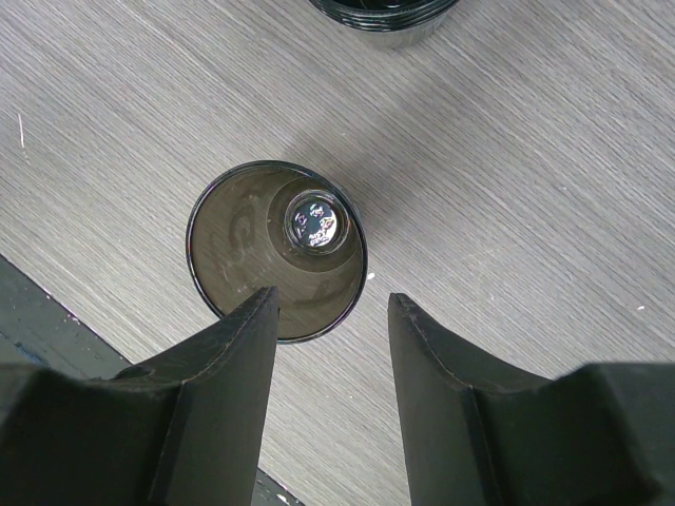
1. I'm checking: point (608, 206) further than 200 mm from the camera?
yes
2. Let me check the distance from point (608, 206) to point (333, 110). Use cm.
Just about 18.0 cm.
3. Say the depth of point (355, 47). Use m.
It's roughly 0.253 m from the lens.
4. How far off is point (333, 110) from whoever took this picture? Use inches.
Depth: 10.4 in.
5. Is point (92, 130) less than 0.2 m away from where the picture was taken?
no
